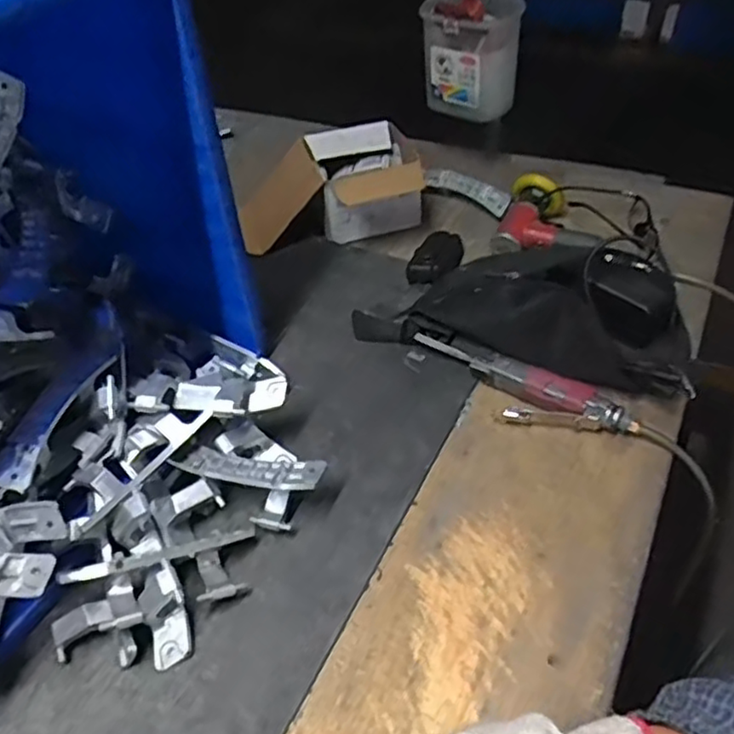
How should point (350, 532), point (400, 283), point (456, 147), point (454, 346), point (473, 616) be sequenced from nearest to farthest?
1. point (473, 616)
2. point (350, 532)
3. point (454, 346)
4. point (400, 283)
5. point (456, 147)

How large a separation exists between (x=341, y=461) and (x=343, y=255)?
0.36 m

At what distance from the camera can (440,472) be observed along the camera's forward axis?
61.7 cm

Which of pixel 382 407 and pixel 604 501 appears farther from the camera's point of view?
pixel 382 407

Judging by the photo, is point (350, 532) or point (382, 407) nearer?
point (350, 532)

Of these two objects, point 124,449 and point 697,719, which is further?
point 124,449

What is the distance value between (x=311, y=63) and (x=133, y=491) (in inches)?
40.99

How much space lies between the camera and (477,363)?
0.69m

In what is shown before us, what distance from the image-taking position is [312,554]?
0.57 m

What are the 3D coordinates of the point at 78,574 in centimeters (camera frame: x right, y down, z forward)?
(-22.3, 16.0, 51.7)

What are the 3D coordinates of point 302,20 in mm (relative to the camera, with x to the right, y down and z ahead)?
(-121, -653, 1265)

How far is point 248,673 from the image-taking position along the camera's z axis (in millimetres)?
503

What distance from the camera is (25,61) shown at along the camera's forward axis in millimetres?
612

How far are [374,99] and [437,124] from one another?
18.0 cm

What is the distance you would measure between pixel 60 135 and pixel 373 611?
0.54m

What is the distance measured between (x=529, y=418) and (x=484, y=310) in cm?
12.6

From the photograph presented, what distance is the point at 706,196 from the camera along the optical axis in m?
0.85

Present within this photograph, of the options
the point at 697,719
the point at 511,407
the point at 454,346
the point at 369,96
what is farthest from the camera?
the point at 369,96

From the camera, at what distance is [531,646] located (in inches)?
19.53

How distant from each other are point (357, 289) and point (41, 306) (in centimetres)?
38.2

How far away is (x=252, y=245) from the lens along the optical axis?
3.029 feet

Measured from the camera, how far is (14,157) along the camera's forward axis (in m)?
0.62

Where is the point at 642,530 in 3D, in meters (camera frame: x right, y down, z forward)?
(0.231, 0.137, 0.558)
